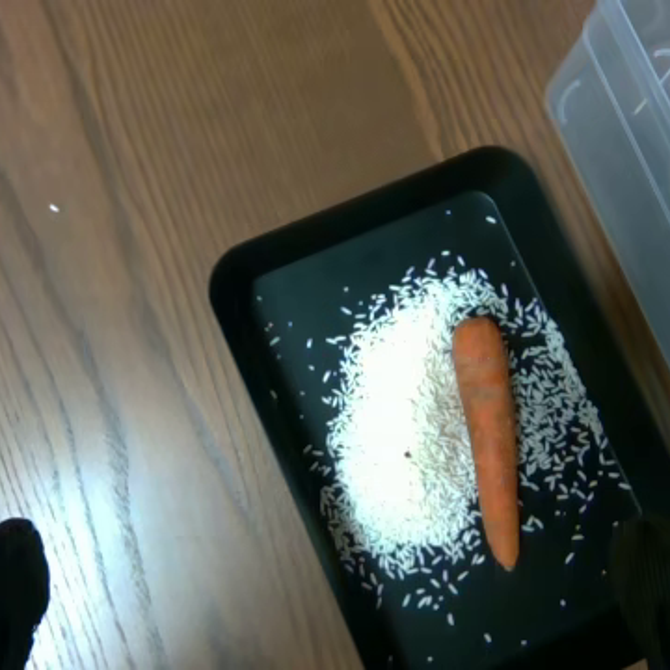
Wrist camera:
- Where would the carrot be in the camera's coordinate system (x right, y down, z forward)? Give x, y, z in m.
= (0.083, 0.011, 0.325)
